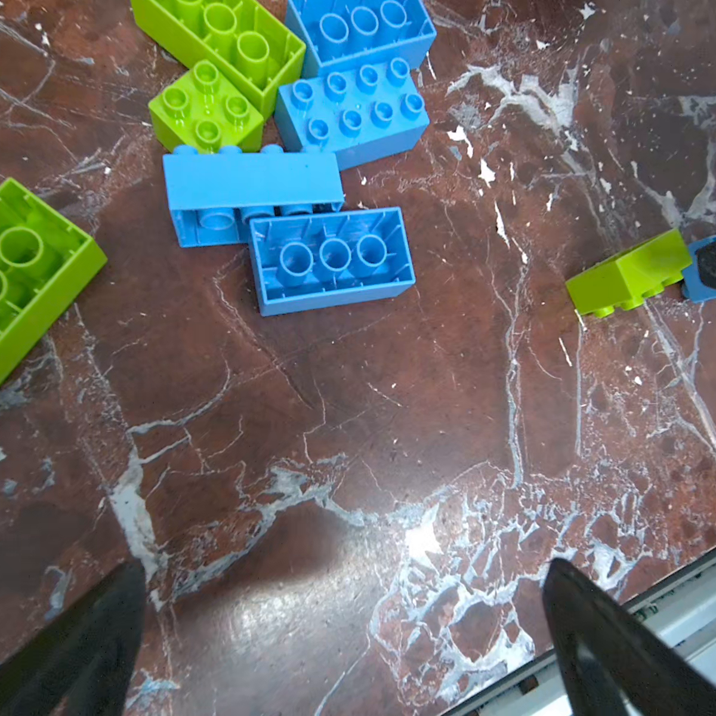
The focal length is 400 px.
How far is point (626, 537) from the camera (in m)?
0.209
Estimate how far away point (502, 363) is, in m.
0.203
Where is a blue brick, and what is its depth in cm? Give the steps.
Location: (228, 187)
Opposite edges: (167, 197), (341, 185)
Apparent size = sqrt((341 - 167)^2 + (197 - 185)^2) = 174 px
True size ≈ 6.3 cm
Depth = focal length * true size / apparent size = 400 * 6.3 / 174 = 14.5 cm
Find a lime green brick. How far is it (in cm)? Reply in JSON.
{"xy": [232, 33], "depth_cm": 16.4}
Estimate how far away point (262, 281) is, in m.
0.150
